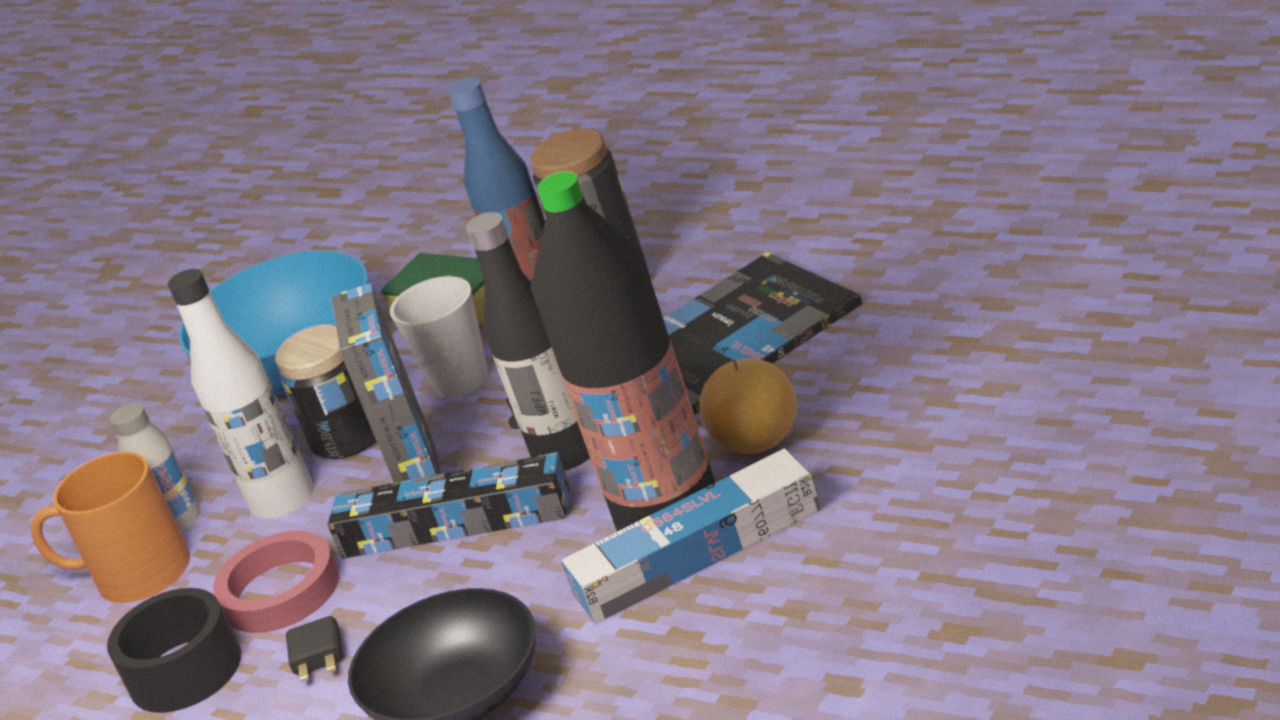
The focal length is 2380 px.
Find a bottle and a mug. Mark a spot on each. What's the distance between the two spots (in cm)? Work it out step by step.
Bottle: pixel (524, 348), depth ~ 192.8 cm
Mug: pixel (116, 528), depth ~ 196.8 cm
Offset across the image ~ 37.1 cm
Depth offset = 196.8 - 192.8 = 4.0 cm
Straight-line distance = sqrt(offset across the image**2 + depth offset**2) = sqrt(37.1**2 + 4.0**2) = 37.3 cm
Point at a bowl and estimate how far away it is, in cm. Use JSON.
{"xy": [444, 657], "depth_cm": 182.3}
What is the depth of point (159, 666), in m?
1.842
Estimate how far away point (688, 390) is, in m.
2.026
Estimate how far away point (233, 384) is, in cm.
198.4
